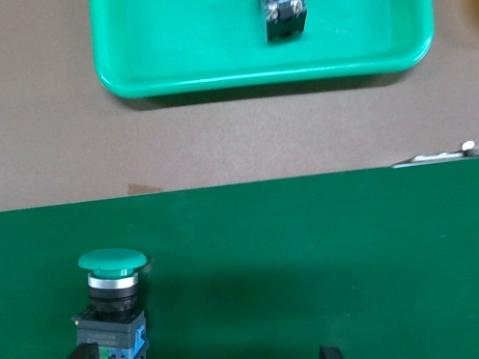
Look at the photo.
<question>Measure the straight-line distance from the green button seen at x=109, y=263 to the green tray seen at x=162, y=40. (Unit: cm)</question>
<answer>Just about 19.3 centimeters.</answer>
